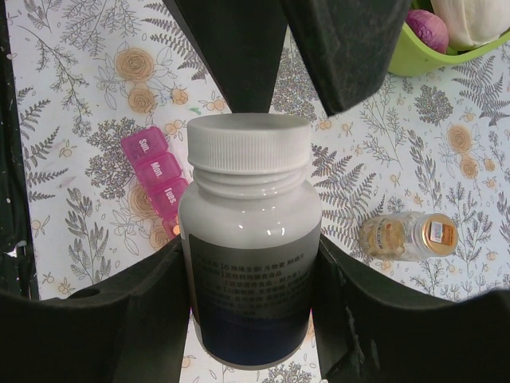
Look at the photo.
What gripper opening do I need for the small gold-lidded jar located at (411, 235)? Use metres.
A grasp on the small gold-lidded jar located at (411, 235) requires a jaw opening of about 0.047 metres.
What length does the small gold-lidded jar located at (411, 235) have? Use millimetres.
Tip to tip, the small gold-lidded jar located at (411, 235) measures about 99 millimetres.
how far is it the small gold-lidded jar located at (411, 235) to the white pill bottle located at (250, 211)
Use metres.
The real-world distance between the small gold-lidded jar located at (411, 235) and the white pill bottle located at (250, 211) is approximately 0.249 metres.
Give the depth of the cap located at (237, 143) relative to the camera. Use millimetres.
Relative to the camera, the cap located at (237, 143) sits at a depth of 83 millimetres.
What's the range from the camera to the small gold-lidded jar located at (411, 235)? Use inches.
The estimated depth of the small gold-lidded jar located at (411, 235) from the camera is 11.4 inches.
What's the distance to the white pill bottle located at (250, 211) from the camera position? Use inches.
The distance from the camera to the white pill bottle located at (250, 211) is 3.6 inches.
